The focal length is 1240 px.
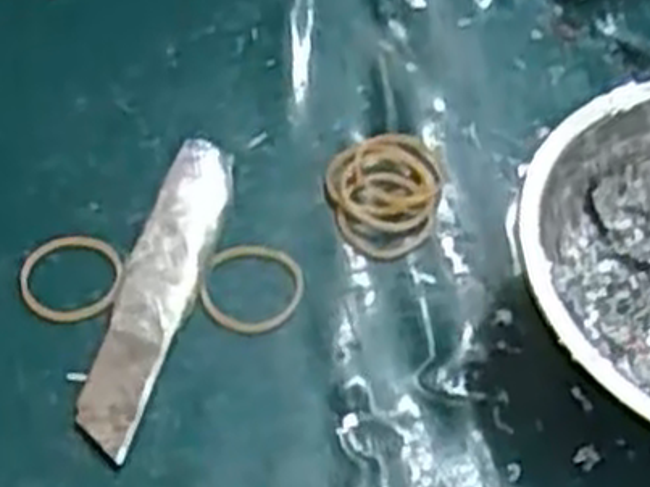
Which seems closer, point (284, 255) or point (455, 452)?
point (455, 452)

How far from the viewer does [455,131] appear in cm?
39.9

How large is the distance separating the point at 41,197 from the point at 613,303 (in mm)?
171

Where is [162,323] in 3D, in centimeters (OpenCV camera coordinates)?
(-4.6, 2.2, 34.8)

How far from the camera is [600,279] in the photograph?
36.1 centimetres

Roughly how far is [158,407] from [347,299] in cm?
6.5

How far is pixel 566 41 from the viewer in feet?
1.427

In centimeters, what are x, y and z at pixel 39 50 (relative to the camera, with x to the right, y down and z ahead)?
(-9.6, -6.5, 41.5)

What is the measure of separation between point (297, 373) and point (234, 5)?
5.75 inches

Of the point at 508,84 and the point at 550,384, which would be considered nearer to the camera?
the point at 550,384

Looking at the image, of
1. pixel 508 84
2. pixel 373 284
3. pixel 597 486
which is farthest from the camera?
pixel 508 84

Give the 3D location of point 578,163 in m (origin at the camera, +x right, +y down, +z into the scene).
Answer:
(0.072, -0.023, 0.359)

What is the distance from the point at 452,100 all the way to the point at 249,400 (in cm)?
13.0

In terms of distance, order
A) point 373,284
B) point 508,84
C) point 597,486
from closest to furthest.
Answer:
point 597,486 → point 373,284 → point 508,84

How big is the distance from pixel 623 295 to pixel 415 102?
3.78 inches

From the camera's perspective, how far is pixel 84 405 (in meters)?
0.331

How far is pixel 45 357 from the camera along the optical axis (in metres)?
0.342

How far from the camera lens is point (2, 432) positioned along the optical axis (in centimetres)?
32.8

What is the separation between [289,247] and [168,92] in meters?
0.074

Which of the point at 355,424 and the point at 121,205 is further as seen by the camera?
the point at 121,205

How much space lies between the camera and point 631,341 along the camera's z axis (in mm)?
351

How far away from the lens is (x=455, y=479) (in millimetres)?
329

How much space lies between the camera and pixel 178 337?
34.8 cm
